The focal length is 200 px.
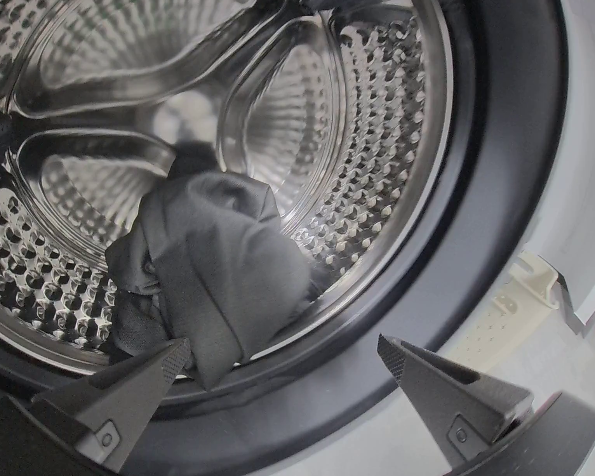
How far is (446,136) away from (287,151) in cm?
25.2

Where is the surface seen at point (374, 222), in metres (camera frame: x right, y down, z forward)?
(0.109, -0.022, 0.280)

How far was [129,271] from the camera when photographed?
12.0cm

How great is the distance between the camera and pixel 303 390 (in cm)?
12.3

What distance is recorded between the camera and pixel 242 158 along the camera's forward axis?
258mm

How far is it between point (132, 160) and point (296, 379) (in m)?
0.283

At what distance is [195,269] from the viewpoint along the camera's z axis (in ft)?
0.411

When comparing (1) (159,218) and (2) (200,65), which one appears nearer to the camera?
(1) (159,218)

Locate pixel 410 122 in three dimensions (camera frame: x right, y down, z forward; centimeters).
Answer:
(14.5, -14.4, 21.8)

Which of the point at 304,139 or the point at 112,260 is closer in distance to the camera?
the point at 112,260

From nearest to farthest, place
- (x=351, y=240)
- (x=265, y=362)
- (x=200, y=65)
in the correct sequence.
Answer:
(x=265, y=362) < (x=200, y=65) < (x=351, y=240)

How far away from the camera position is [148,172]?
20.2cm

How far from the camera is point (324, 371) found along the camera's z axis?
0.438 feet

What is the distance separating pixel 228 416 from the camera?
98 mm

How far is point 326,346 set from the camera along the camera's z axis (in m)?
0.146

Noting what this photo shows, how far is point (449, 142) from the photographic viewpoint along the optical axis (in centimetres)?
11.0

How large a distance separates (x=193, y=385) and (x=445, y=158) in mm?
227

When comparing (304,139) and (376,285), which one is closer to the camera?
(376,285)

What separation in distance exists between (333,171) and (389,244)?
22.8cm

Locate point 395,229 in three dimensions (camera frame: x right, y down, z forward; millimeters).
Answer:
(82, -7, 161)

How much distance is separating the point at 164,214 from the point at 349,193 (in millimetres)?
270

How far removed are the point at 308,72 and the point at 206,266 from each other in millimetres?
333

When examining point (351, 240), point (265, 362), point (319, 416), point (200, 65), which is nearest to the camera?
point (319, 416)
